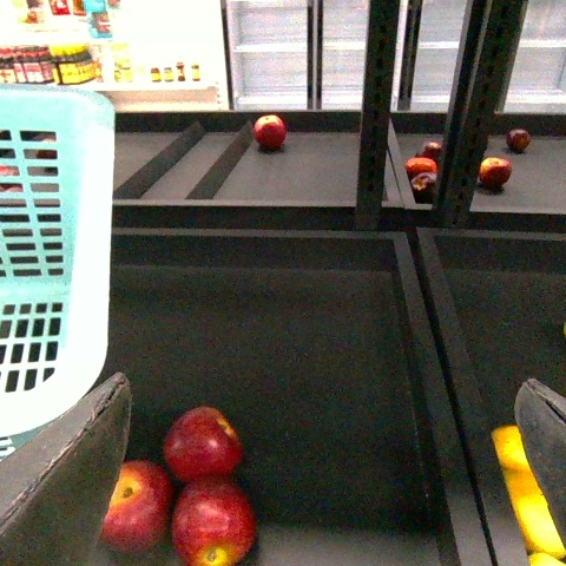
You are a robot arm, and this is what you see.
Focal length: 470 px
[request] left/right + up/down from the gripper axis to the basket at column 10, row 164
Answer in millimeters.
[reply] Shift 218 millimeters to the left and 26 millimeters down.
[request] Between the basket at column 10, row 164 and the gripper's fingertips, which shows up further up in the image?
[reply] In the image, the basket at column 10, row 164 appears further up.
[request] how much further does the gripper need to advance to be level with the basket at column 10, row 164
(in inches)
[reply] Something like 10.9 inches.
